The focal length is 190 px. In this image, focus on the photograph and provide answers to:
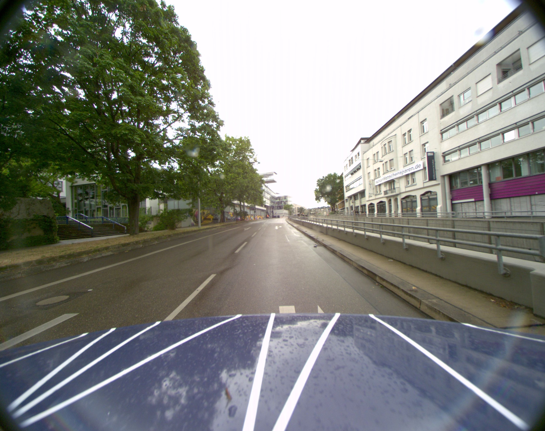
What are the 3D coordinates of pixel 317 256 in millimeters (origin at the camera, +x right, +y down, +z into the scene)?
(1706, 1493, 7394)

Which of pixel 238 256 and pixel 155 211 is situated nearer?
pixel 238 256

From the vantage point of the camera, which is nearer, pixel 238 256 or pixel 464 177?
pixel 238 256

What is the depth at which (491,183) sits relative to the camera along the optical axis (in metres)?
20.5

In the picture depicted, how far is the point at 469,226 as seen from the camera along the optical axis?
11.0m

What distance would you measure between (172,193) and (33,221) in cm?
925

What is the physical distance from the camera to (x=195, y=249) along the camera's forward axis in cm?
1021

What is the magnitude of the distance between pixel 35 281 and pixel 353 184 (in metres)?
57.6

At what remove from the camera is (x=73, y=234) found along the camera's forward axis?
18.7 m

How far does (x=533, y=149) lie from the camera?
54.3 feet

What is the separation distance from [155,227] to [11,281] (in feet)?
72.7

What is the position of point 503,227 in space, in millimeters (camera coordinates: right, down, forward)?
(11294, 502, 9397)

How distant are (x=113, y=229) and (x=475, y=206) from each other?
141ft

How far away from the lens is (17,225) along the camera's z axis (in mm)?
12925

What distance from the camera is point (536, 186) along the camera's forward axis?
1710 centimetres

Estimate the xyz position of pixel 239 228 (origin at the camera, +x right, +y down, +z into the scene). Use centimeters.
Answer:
(-424, 139, 2382)

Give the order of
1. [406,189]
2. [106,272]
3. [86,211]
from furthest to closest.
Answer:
[86,211] → [406,189] → [106,272]

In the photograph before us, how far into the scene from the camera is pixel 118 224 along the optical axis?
22.8 m

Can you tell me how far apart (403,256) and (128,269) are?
28.0ft

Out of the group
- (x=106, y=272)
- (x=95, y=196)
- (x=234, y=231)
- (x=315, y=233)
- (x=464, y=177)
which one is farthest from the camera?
(x=95, y=196)

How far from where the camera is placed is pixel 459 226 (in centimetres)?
1162

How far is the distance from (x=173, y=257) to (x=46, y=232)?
14009 mm

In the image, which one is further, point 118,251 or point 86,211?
point 86,211
